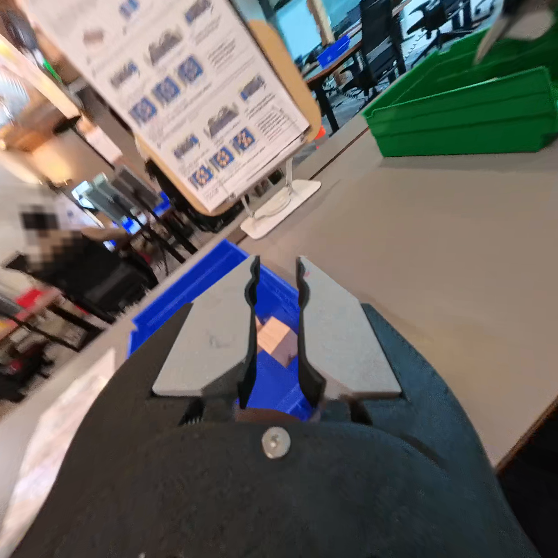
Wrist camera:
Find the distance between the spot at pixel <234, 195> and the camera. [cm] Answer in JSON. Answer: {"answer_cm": 49.1}
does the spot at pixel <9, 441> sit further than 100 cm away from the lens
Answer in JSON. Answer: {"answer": false}
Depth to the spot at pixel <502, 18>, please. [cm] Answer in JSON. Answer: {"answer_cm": 29.1}
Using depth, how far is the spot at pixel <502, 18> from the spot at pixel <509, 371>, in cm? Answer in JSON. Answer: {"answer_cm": 42.2}
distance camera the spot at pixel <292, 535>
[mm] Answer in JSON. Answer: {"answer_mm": 38}
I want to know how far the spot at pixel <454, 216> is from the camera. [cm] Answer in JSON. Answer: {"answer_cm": 31.1}
